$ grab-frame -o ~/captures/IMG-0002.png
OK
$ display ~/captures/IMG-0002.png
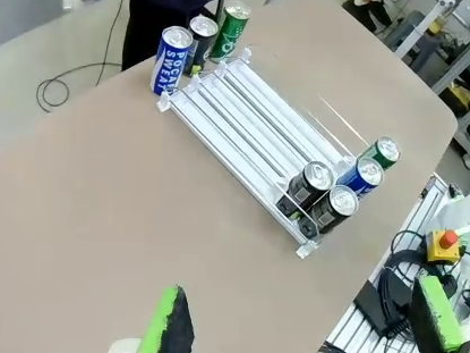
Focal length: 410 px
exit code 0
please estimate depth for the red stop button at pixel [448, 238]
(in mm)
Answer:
~887 mm
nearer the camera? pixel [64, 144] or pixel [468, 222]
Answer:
Pixel [64, 144]
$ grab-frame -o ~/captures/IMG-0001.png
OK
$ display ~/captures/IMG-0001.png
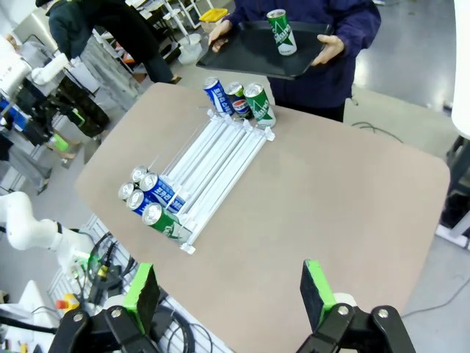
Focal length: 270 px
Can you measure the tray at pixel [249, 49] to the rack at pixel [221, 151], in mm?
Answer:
~303 mm
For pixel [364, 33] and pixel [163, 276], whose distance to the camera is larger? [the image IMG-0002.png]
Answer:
Pixel [364, 33]
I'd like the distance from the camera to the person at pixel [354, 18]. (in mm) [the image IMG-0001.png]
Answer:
~563 mm
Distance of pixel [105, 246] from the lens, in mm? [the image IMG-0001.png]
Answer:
~956 mm
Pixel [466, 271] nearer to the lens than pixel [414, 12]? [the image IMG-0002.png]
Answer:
Yes
